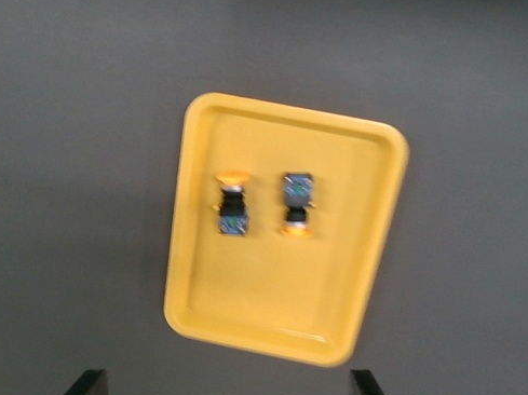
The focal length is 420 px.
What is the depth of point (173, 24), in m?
0.503
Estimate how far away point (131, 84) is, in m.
0.531
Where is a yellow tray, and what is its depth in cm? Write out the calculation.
Location: (262, 290)
Endpoints: (257, 351), (302, 108)
Size in pixels = sqrt((302 - 257)**2 + (351 - 108)**2) = 247 px
Actual size ~ 33.4 cm
Distance = focal length * actual size / size in pixels = 420 * 33.4 / 247 = 56.8 cm
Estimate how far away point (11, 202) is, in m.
0.600
